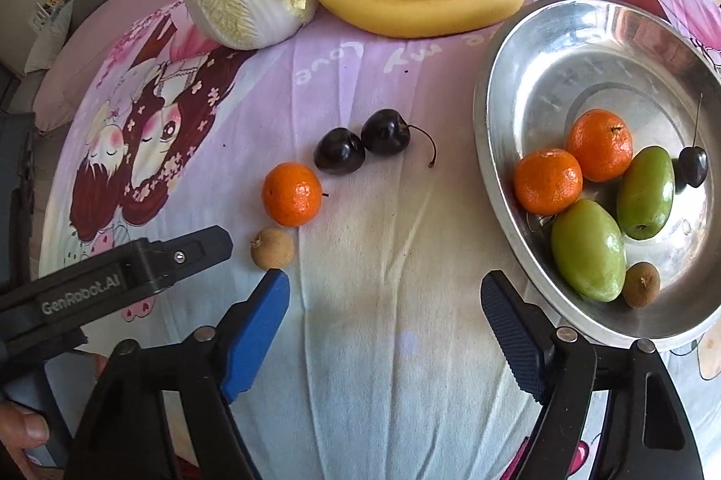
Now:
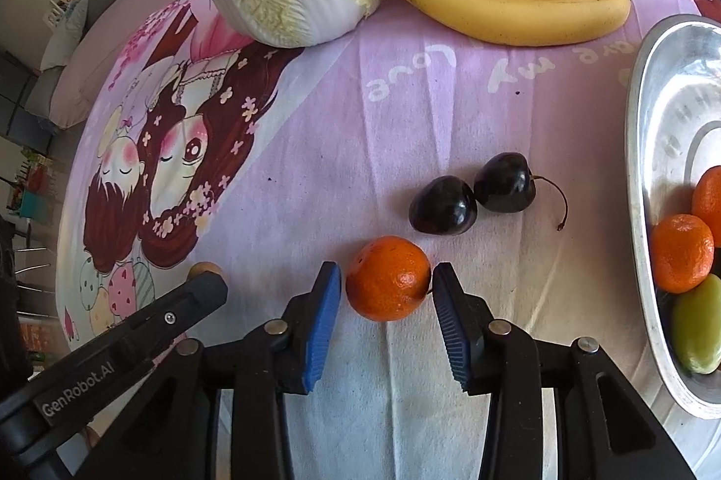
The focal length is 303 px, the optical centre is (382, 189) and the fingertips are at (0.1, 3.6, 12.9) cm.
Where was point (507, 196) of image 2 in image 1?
[384, 140]
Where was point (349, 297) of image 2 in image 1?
[266, 213]
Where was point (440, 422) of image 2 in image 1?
[340, 330]
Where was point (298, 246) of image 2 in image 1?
[240, 192]
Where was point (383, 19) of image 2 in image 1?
[314, 26]
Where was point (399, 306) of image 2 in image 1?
[297, 211]
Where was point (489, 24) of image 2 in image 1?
[387, 23]
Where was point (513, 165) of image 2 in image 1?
[387, 117]
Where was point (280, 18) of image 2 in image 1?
[236, 26]
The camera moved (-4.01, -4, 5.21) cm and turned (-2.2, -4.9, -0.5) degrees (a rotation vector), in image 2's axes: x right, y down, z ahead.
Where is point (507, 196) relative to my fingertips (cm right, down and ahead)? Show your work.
Same point in image 1: (384, 140)
Lens distortion: too large to triangulate
Depth ≈ 12.5 cm
Right of the camera ≈ 5.5 cm
Down from the camera ≈ 0.3 cm
Offset = (right, down, depth) - fingertips = (5.5, 0.3, 12.5) - (0.1, 3.6, 12.9) = (5.4, -3.3, -0.4) cm
Between the fingers? no
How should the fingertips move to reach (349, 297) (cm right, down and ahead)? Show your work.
Same point in image 1: (266, 213)
Lens distortion: small
Without the rotation = (266, 213) rotated by (2.2, 4.9, 0.5) degrees = (295, 200)
Parallax in y = 200 - 297 = -97 px
Pixels from centre = 200 - 189 = 11 px
Depth = (focal length * move down - pixels from centre * move ahead) / parallax = (303 * (-4) - 11 * 5.21) / (-97) = (-1212 - 57.31) / (-97) = -1269.31 / (-97) = 13.1 cm
Right of the camera ≈ -1.5 cm
Down from the camera ≈ 4.9 cm
Offset = (right, down, depth) - fingertips = (-1.5, 4.9, 13.1) - (0.1, 3.6, 12.9) = (-1.6, 1.3, 0.2) cm
Between the fingers? maybe
